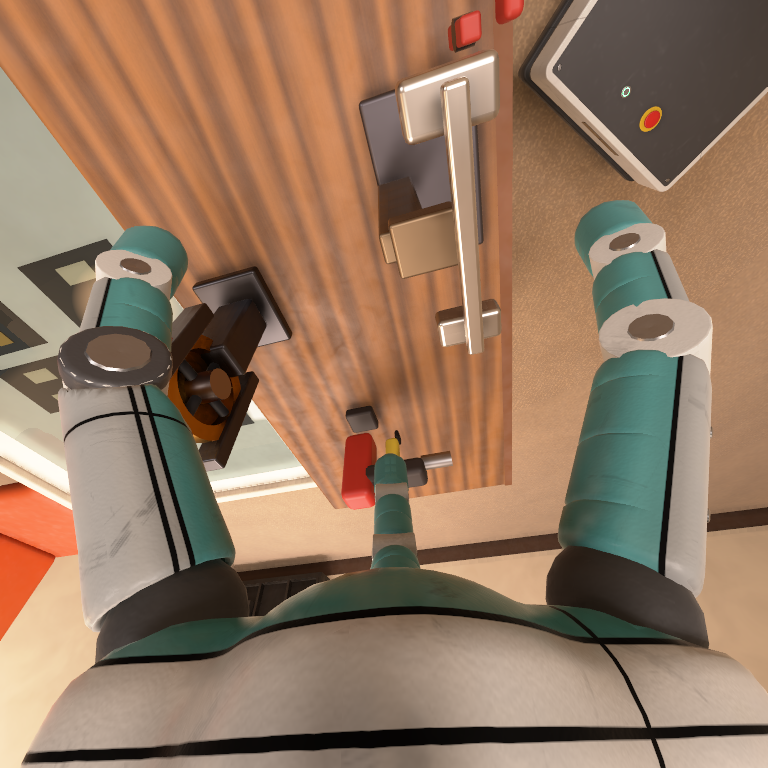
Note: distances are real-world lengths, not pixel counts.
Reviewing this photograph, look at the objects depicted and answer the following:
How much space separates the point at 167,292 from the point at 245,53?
1.271ft

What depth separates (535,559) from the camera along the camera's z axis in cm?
286.5

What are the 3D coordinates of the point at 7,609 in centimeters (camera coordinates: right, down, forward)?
(-181.1, 108.5, 158.2)

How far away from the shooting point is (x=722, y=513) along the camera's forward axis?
9.008ft

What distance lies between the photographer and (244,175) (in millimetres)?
392

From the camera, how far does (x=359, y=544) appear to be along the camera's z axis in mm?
3046

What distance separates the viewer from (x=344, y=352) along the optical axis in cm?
57.1

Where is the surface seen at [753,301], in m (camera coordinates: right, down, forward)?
(1.595, -0.356, 1.419)

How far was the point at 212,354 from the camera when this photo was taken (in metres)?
0.395

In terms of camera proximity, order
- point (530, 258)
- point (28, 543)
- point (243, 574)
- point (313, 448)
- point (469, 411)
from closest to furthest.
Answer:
point (469, 411)
point (313, 448)
point (530, 258)
point (28, 543)
point (243, 574)

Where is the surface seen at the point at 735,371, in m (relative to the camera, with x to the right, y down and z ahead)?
(1.806, -0.064, 1.689)

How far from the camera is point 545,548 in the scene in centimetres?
289.2

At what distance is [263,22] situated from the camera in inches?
12.20

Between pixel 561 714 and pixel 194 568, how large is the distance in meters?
0.048

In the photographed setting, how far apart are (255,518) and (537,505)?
2263 millimetres

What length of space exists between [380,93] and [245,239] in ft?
0.768

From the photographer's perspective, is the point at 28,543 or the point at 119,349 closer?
the point at 119,349

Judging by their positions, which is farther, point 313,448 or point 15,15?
point 313,448

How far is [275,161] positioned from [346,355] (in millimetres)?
290

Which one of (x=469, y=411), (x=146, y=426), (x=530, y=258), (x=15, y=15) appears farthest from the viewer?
(x=530, y=258)

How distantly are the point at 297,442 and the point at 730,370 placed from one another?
7.197ft

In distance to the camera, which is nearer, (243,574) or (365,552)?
(365,552)

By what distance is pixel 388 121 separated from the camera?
349mm
